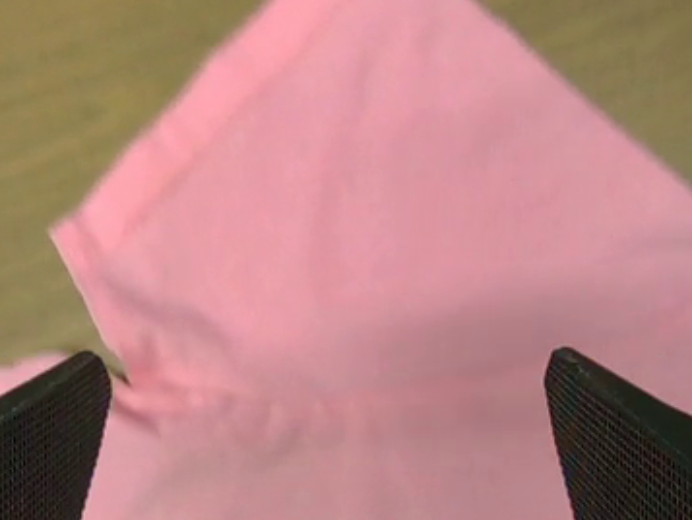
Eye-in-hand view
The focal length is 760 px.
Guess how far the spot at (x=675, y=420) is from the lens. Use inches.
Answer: 4.1 inches
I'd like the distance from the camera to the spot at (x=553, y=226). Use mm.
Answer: 248 millimetres
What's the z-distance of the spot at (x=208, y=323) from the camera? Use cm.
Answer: 27.5 centimetres
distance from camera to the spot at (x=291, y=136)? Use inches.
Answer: 10.8 inches
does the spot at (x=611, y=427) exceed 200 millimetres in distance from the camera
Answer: No
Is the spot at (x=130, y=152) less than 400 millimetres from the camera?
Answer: Yes
